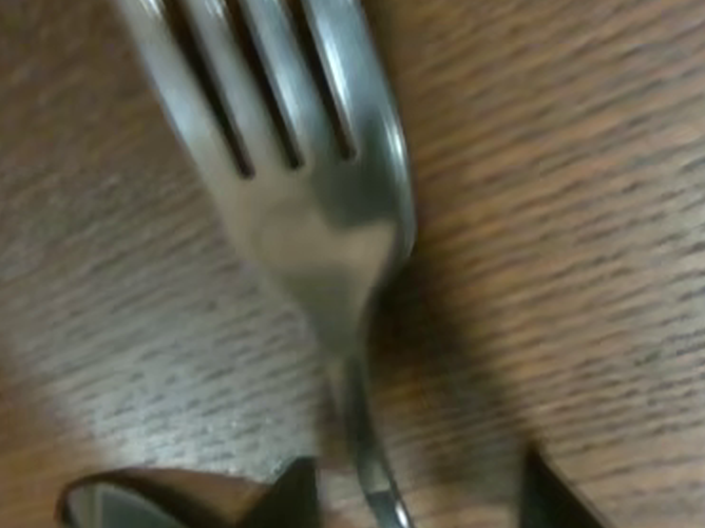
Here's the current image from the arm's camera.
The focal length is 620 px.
* **camera range to the spot at pixel [599, 69]:** 0.06 meters
* **the spot at pixel [451, 365] distance to camera:** 0.09 meters
* **the spot at pixel [453, 244] observed depth:** 0.08 meters
* **camera range to the spot at pixel [629, 251]:** 0.07 meters
* **measured distance the spot at pixel [599, 69] to the spot at pixel [164, 31]:** 0.05 meters
* **closer to camera (the spot at pixel [650, 509] vs the spot at pixel [164, 31]):** the spot at pixel [164, 31]
* **range to the spot at pixel [396, 270]:** 0.08 meters
* **the spot at pixel [396, 270] ↔ the spot at pixel [629, 251] distance:** 0.03 meters
